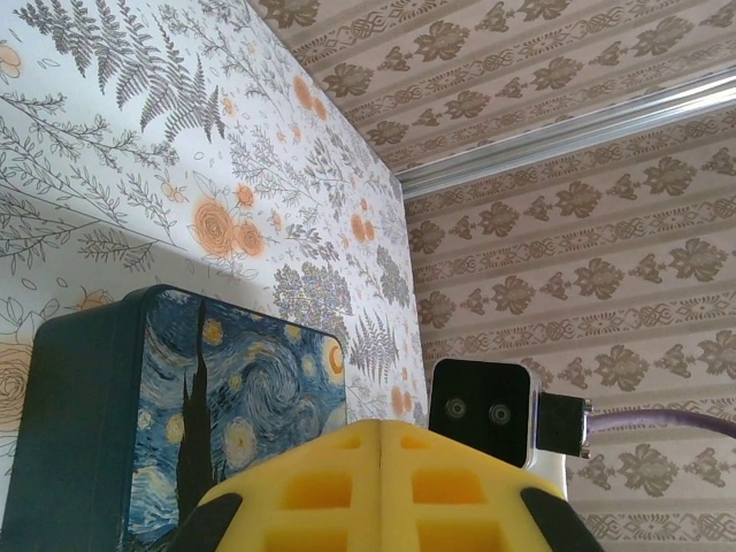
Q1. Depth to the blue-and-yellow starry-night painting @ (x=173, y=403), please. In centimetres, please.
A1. 18 cm

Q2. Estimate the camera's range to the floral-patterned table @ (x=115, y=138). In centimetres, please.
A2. 28 cm

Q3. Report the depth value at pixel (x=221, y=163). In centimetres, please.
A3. 37 cm

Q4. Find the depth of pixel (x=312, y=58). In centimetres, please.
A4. 58 cm

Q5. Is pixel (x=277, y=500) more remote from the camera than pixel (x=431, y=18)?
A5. No

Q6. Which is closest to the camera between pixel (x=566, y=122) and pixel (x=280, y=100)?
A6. Pixel (x=280, y=100)

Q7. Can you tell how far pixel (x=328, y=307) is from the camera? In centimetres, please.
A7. 48 cm

